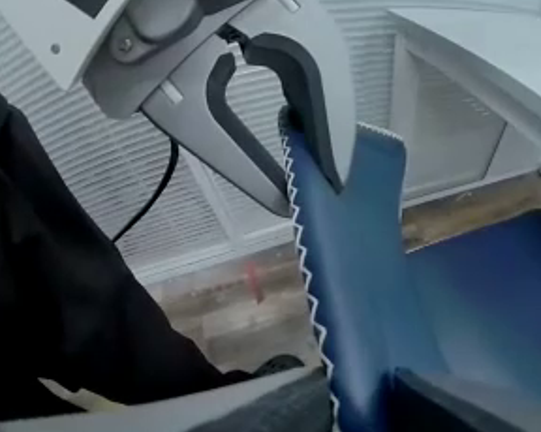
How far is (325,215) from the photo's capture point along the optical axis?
0.142 meters

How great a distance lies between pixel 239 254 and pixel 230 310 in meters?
0.223

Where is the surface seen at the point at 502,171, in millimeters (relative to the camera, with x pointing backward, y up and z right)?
(-1008, 228, 1052)

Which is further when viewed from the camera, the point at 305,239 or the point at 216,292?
the point at 216,292

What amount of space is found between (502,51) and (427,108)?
0.460 m

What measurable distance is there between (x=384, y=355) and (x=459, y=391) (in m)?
0.047

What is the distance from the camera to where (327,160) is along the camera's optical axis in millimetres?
152

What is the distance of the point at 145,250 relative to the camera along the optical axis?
1063 mm

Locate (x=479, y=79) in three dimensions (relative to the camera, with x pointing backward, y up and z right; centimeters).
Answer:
(-33.1, 22.2, 30.4)

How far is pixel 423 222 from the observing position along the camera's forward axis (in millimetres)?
1022

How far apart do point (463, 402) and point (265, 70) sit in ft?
2.386

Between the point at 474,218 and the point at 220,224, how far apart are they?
1.009m

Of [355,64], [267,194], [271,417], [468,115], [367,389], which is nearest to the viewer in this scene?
[271,417]

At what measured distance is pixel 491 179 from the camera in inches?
40.84

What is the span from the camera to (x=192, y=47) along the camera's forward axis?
12.3 centimetres

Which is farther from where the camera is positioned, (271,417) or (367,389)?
(367,389)

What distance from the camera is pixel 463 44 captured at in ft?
1.130

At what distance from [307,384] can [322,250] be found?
5.9cm

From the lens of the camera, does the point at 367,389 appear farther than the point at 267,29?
No

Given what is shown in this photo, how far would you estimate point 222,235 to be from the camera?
1.065 metres

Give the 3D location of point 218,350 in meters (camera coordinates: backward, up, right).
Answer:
(-0.925, -0.440, -0.190)

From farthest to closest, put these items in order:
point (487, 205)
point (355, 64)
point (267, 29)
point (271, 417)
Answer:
point (487, 205), point (355, 64), point (267, 29), point (271, 417)

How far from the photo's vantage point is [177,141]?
142 millimetres
